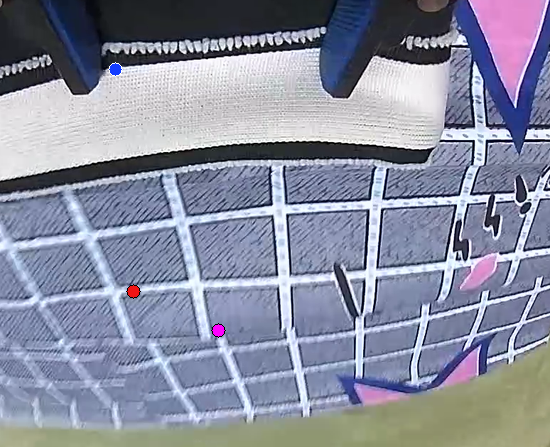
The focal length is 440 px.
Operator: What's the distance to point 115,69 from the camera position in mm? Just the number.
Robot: 112
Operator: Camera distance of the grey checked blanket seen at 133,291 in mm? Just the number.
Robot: 205
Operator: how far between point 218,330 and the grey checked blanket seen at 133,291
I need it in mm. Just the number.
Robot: 53
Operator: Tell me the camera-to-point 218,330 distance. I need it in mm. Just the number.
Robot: 232
